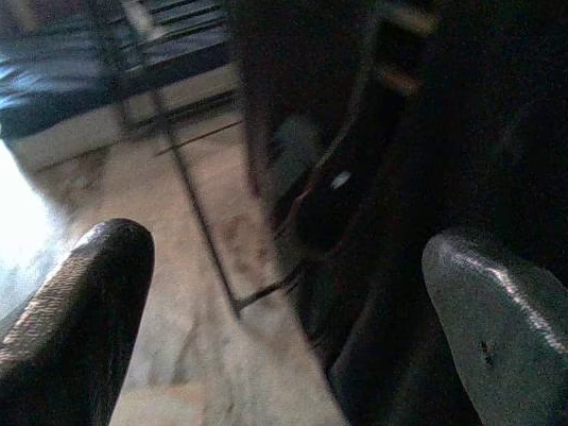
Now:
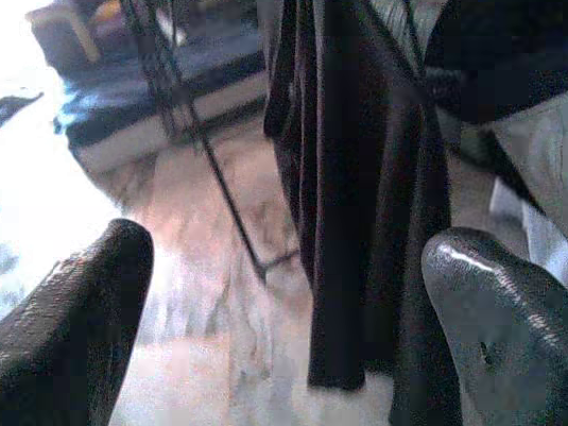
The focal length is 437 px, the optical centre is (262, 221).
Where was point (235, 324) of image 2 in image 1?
[207, 371]
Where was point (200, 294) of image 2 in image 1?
[164, 332]
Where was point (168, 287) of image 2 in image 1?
hidden
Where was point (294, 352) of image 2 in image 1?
[277, 408]
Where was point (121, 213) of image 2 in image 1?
[65, 220]
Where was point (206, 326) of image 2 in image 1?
[173, 373]
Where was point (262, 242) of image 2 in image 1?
[235, 268]
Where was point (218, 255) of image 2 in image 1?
[183, 282]
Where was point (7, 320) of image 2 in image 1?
on the gripper
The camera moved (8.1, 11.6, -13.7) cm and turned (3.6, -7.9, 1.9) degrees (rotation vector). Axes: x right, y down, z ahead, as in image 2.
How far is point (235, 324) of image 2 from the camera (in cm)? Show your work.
In image 1: (207, 371)
Lens distortion: small
With the camera's turn undone = (207, 371) rotated by (-3.6, 7.9, -1.9) degrees = (272, 402)
Disparity in y = 402 − 324 = 78 px
Pixels from centre = 402 − 221 = 181 px
Depth = (focal length × move down − pixels from centre × move ahead) / disparity = (437 × 11.6 − 181 × (-13.7)) / 78 = (5069.2 − (-2479.7)) / 78 = 7548.9 / 78 = 96.8 cm
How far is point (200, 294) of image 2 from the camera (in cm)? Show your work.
In image 1: (164, 332)
Lens distortion: small
With the camera's turn undone = (164, 332) rotated by (-3.6, 7.9, -1.9) degrees = (229, 361)
Disparity in y = 361 − 294 = 67 px
Pixels from centre = 361 − 221 = 140 px
Depth = (focal length × move down − pixels from centre × move ahead) / disparity = (437 × 11.6 − 140 × (-13.7)) / 67 = (5069.2 − (-1918)) / 67 = 6987.2 / 67 = 104.3 cm
